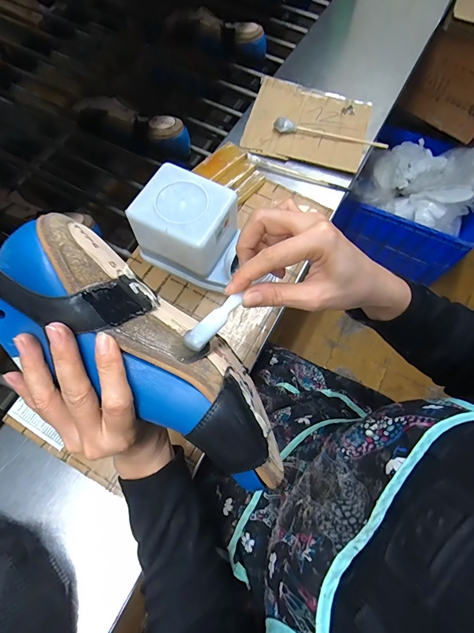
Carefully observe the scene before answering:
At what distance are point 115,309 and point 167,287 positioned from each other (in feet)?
0.90

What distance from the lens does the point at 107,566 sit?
0.43 meters

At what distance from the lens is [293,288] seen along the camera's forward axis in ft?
0.81

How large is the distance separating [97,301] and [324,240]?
0.506 ft

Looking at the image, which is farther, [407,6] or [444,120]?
[444,120]

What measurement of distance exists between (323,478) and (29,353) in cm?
22.8

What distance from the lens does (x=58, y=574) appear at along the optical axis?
349 millimetres

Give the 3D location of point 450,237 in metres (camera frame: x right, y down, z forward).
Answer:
(0.707, -0.263, 1.104)

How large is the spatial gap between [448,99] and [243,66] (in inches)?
30.49

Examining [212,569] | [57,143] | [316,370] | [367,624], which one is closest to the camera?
[367,624]

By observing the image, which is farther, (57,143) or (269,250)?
(57,143)

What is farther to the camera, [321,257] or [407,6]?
[407,6]

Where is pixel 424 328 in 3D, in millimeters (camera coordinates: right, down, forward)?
(181, 12, 323)

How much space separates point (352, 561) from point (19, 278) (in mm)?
260

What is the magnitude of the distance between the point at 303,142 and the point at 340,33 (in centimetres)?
44.0

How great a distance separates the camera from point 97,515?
466 mm

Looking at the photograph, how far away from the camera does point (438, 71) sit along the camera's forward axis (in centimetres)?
103.2

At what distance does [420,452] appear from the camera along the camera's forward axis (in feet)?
0.72

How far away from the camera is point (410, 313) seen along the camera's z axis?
321 millimetres

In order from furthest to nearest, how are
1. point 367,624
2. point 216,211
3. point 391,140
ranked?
point 391,140 > point 216,211 > point 367,624

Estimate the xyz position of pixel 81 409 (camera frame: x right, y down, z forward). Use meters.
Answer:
(-0.099, 0.059, 0.212)

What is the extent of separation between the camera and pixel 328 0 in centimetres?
82.4

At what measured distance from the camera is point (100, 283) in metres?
0.21
